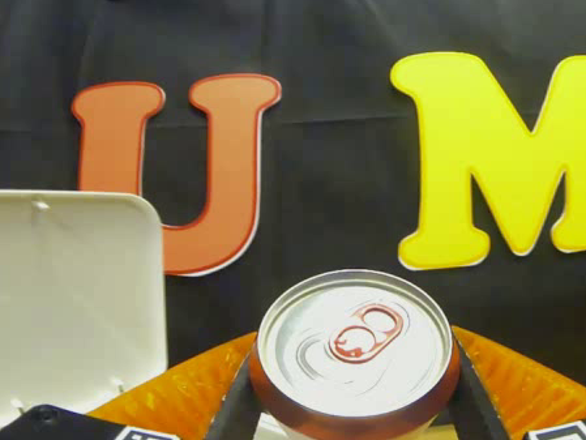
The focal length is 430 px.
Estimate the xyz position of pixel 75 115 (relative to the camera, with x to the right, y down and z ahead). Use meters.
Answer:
(-0.323, -0.155, 0.531)

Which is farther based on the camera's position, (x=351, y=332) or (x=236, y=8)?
(x=236, y=8)

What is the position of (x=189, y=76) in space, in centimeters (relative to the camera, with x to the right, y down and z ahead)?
(-14.5, -21.2, 52.0)

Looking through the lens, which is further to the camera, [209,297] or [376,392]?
[209,297]

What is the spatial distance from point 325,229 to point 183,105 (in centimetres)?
26.1

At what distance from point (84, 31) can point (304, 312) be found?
634 millimetres

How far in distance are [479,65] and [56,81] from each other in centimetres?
60.5

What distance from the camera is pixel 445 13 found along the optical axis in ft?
1.500

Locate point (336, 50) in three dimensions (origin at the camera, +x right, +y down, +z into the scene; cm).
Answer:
(5.0, -24.5, 48.9)

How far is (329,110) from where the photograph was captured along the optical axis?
0.494m

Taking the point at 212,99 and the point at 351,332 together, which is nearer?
the point at 351,332

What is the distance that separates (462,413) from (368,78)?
465 millimetres

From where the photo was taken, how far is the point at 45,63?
0.525 m

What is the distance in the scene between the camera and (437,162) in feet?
1.536

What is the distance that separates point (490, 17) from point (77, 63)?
604mm

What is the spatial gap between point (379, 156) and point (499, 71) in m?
0.203

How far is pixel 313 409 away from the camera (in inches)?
4.01

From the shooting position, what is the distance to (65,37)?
0.529 meters

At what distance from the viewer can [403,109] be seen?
474 millimetres

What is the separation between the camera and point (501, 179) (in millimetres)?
455

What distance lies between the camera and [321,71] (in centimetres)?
49.4
